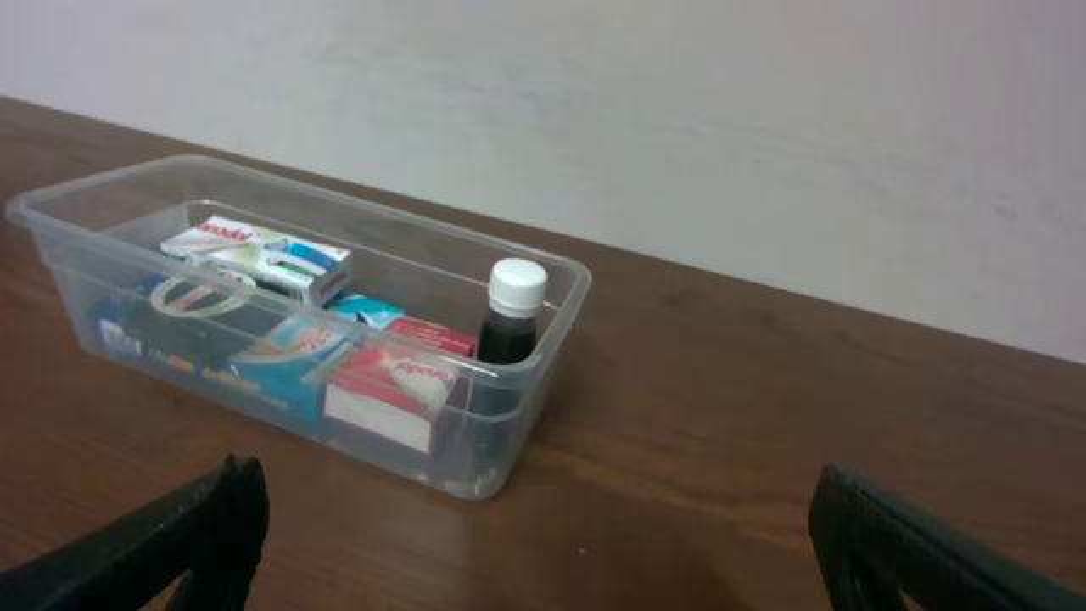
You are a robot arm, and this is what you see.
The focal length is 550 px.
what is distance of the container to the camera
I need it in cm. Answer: About 38.0 cm.
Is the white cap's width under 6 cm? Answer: Yes.
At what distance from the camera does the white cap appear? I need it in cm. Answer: About 28.4 cm.
